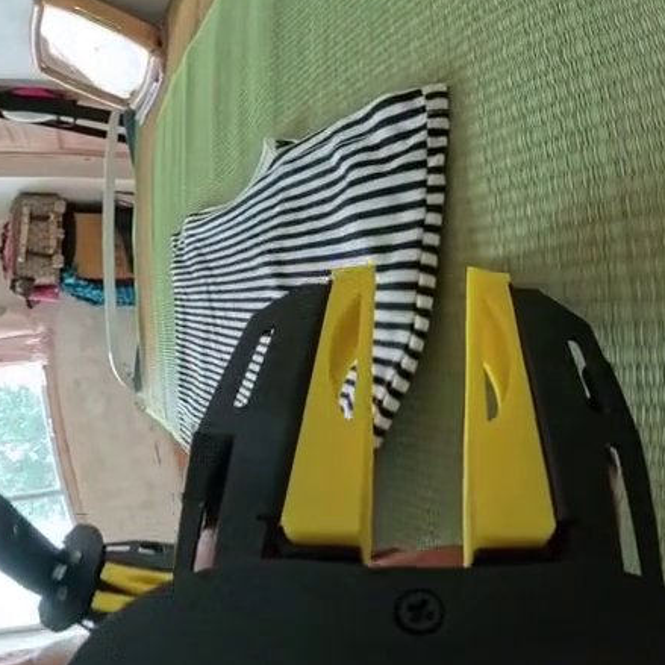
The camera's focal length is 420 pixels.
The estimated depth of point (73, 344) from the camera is 319cm.
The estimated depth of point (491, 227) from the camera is 21cm.
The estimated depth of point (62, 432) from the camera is 320cm.
